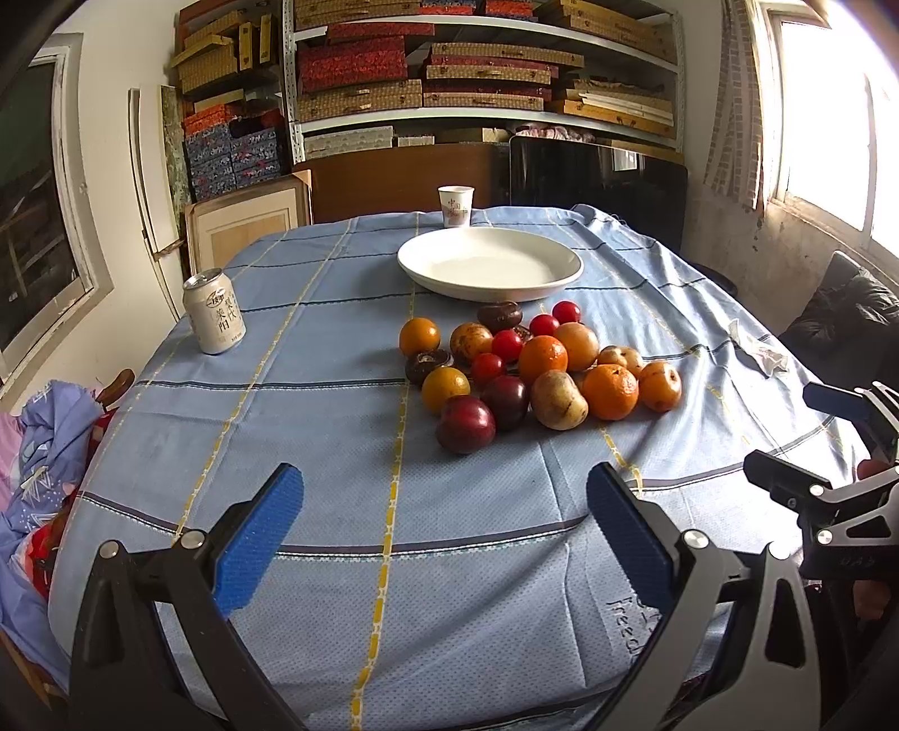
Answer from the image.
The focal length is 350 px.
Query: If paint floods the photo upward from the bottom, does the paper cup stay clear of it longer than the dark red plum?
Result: yes
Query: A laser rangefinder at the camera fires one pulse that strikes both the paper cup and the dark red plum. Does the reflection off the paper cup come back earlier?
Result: no
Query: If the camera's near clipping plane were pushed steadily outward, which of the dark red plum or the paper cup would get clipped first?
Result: the dark red plum
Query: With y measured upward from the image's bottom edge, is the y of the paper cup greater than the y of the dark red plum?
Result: yes
